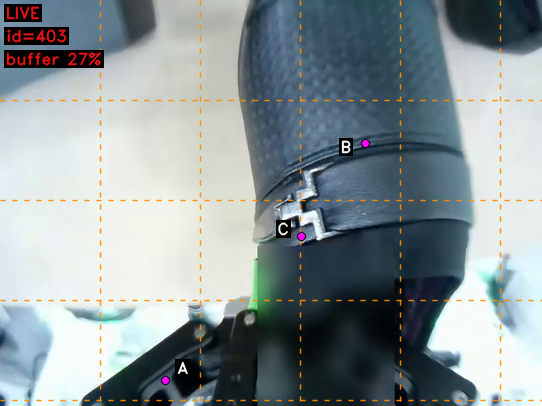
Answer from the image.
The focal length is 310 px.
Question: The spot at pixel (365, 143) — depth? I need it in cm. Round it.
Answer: 9 centimeters

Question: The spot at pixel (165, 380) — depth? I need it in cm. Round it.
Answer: 8 centimeters

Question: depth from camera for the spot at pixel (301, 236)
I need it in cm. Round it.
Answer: 10 centimeters

